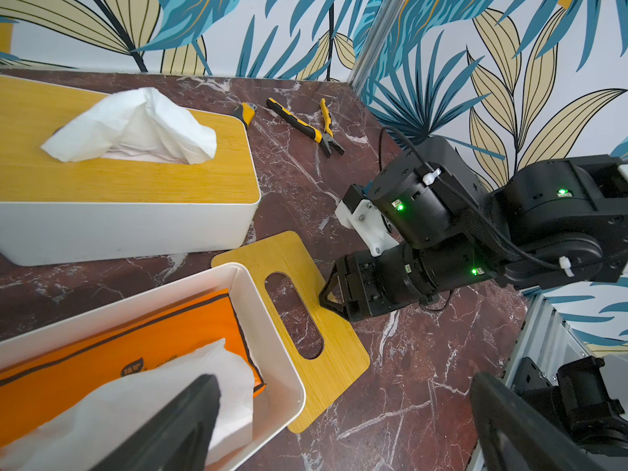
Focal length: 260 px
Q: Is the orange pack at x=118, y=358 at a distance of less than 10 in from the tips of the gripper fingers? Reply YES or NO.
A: YES.
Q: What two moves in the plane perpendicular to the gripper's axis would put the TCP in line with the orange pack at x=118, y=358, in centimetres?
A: Left 15.4 cm / down 6.4 cm.
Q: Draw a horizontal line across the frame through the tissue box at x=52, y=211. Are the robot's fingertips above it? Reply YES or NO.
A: NO.
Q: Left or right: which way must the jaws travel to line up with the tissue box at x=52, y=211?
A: Left.
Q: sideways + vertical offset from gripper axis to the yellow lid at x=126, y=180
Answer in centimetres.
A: Left 18.8 cm / up 2.4 cm.
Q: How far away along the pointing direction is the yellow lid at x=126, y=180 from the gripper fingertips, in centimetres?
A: 16.0 cm.
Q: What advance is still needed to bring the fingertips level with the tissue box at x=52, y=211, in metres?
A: 0.124 m.
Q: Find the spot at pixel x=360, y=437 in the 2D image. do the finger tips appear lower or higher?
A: Higher.
